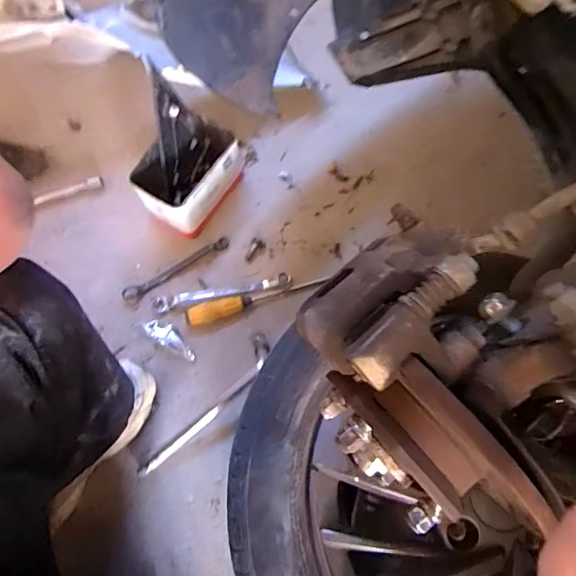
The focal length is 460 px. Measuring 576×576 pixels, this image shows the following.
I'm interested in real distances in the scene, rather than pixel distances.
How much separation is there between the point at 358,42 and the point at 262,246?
0.339 meters

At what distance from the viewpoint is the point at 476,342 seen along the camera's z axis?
296 mm

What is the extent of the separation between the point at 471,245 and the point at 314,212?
0.515 m

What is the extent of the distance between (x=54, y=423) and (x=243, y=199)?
524 mm

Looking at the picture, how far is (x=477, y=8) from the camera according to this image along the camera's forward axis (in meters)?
0.500

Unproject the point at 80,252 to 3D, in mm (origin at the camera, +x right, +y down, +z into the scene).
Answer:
(-363, -62, 801)

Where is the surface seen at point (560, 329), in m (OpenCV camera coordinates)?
(0.154, 0.023, 0.259)

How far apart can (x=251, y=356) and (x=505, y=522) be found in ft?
1.324

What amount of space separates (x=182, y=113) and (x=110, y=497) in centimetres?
59.4

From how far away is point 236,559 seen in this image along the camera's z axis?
1.594 feet

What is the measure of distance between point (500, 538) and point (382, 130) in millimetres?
675

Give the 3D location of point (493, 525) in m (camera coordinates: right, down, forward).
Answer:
(0.217, 0.250, 0.482)

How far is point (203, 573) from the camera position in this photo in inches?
24.81

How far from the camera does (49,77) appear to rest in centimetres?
88.8

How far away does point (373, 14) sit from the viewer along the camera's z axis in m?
0.590

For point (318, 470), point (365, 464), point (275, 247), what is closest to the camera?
point (365, 464)

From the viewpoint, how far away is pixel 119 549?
615 millimetres

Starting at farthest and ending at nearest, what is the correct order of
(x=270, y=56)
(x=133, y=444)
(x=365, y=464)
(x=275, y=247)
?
(x=275, y=247), (x=133, y=444), (x=270, y=56), (x=365, y=464)

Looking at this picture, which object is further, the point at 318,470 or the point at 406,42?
the point at 406,42

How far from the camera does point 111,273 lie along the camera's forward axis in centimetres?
81.1

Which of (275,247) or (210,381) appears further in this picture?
(275,247)

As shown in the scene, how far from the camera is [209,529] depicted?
0.647 metres

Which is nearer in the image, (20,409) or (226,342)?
(20,409)
